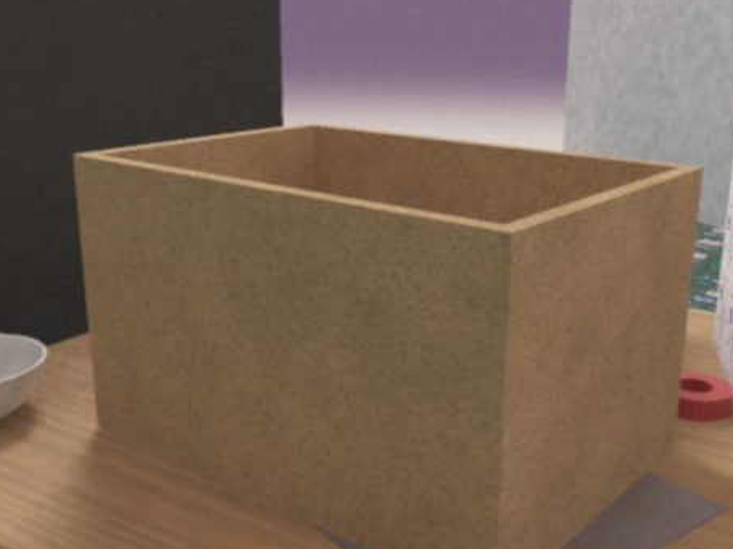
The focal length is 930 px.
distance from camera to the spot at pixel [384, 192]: 0.834 m
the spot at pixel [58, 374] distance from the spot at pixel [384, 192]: 0.345 m
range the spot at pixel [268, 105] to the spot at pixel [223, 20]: 0.143 m
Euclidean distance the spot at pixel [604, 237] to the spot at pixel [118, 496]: 0.375 m
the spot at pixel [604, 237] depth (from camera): 0.548 m
